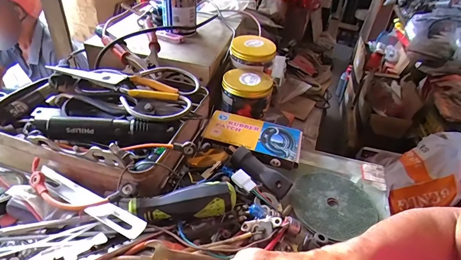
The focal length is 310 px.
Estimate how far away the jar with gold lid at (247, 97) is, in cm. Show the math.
Edge pixels: (221, 89), (273, 89)
Actual span parallel to the image plane ≈ 8.5 cm
Span in pixels = 273 - 221 = 52 px
Distance = focal length × actual span / span in pixels = 310 × 8.5 / 52 = 50.7 cm
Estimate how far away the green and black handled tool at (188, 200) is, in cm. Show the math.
Edge pixels: (129, 211), (236, 194)
Actual span parallel to the image plane ≈ 11.2 cm
Span in pixels = √((236 - 129)² + (211 - 194)²) = 108 px
Distance = focal length × actual span / span in pixels = 310 × 11.2 / 108 = 32.1 cm
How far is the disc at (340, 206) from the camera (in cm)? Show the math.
Edge pixels: (292, 207), (376, 208)
Actual span parallel to the image plane ≈ 10.4 cm
Span in pixels = √((376 - 292)² + (208 - 207)²) = 84 px
Distance = focal length × actual span / span in pixels = 310 × 10.4 / 84 = 38.4 cm
